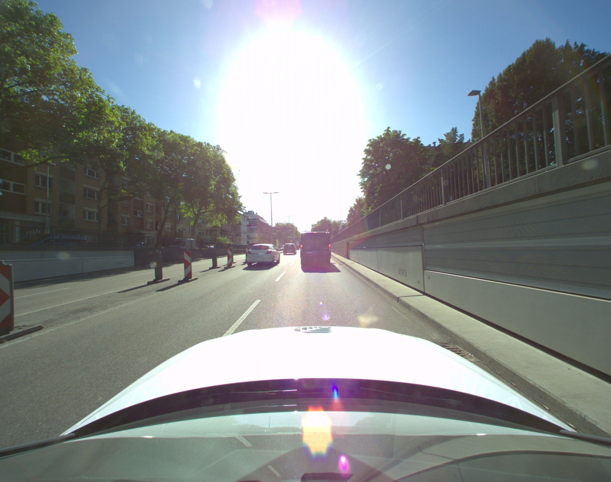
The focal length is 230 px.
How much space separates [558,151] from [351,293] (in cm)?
504

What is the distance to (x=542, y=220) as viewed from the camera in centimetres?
275

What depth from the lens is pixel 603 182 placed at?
7.05 ft

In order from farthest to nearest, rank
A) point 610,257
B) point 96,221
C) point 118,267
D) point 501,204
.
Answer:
point 96,221 > point 118,267 > point 501,204 > point 610,257

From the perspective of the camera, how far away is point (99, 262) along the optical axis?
1504 cm

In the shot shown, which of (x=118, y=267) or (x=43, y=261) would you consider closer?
(x=43, y=261)

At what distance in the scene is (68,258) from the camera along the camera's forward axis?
43.2 feet

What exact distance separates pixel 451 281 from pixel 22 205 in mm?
35160

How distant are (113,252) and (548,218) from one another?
70.4 ft

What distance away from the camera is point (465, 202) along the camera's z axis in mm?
3884

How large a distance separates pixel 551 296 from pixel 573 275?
1.09ft

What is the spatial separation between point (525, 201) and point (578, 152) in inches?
26.1

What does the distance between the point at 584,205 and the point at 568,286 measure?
86cm

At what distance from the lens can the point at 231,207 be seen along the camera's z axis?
43.3 m

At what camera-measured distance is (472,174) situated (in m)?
4.20

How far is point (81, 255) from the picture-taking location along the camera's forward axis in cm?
1387

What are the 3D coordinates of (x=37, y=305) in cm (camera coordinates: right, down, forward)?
(-725, 174, 609)

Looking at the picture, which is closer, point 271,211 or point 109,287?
point 109,287

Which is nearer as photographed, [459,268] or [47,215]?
[459,268]

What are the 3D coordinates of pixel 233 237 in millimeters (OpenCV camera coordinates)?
(-26092, -821, 77604)

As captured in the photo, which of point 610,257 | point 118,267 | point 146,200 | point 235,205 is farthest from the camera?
point 235,205

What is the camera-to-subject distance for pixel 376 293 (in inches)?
256

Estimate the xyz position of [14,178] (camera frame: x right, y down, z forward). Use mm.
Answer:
(-27633, -5617, 21402)
